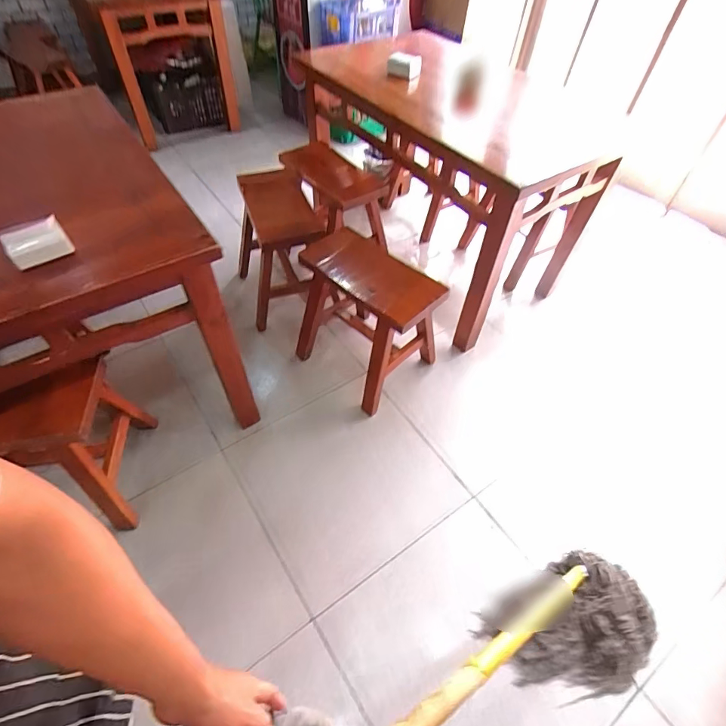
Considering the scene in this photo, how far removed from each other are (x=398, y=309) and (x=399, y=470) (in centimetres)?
55.5

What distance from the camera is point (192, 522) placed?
1286mm

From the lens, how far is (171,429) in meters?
1.483

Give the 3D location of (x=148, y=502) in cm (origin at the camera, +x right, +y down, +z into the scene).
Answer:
(-66.1, 42.9, 130.1)

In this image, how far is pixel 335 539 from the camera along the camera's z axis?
1288 mm

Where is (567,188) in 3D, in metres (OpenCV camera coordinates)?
(0.665, -0.569, 1.375)

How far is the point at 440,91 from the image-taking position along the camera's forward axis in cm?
170.1

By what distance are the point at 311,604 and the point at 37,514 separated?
1038mm

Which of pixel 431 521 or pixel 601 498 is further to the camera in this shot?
pixel 601 498

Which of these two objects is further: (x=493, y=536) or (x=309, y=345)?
(x=309, y=345)

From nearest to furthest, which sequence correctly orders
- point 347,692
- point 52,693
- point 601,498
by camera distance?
1. point 52,693
2. point 347,692
3. point 601,498

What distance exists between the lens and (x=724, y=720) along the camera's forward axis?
1.033 m

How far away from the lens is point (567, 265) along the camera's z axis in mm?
1791

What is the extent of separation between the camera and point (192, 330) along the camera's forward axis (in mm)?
1578

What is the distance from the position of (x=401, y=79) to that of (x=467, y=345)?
102.1 cm

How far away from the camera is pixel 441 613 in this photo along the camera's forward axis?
115.9 cm

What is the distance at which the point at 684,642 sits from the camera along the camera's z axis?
114.0 cm

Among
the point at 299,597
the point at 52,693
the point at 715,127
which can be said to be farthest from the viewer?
the point at 715,127

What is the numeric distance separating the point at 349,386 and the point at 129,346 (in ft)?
2.819

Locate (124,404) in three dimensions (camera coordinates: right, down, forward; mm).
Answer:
(-737, 127, 1308)

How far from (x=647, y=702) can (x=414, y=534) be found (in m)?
0.688

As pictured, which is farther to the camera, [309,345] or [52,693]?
[309,345]

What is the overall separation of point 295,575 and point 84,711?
2.385ft
